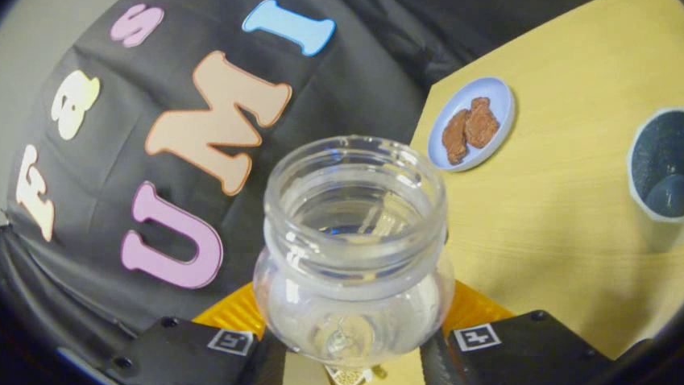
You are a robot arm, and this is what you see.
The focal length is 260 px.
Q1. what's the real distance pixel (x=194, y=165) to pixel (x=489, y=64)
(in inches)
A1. 30.5

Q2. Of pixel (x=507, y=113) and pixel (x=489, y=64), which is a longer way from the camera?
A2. pixel (x=489, y=64)

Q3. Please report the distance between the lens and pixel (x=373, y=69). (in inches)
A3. 27.1

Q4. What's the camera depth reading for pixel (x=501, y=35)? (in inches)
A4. 23.7

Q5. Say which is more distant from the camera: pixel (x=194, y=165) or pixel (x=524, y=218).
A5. pixel (x=194, y=165)

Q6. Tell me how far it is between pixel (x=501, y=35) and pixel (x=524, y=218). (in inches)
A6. 30.5

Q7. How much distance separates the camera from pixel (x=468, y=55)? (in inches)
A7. 29.2

